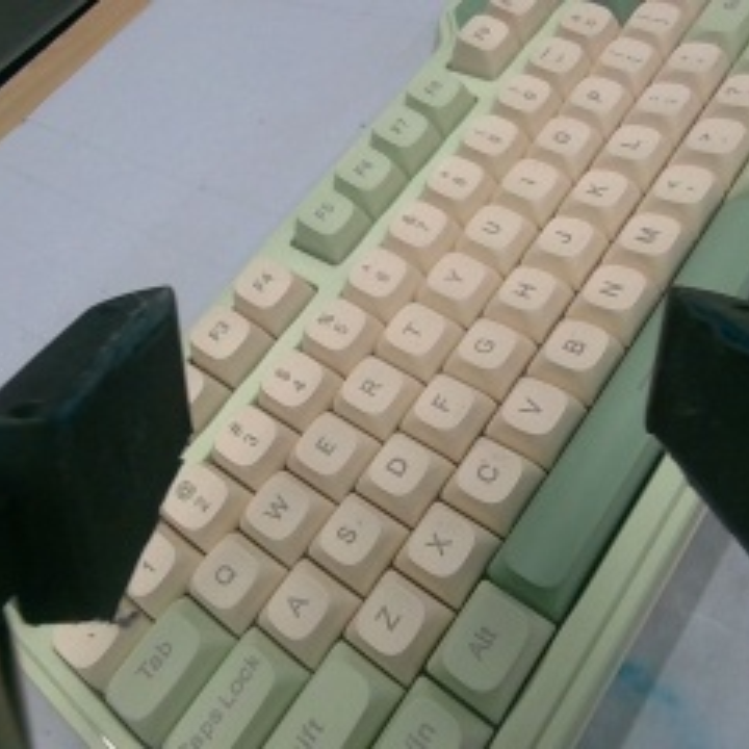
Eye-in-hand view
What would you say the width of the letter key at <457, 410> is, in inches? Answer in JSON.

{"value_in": 0.7}

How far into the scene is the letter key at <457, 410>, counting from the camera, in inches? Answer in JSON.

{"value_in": 6.4}

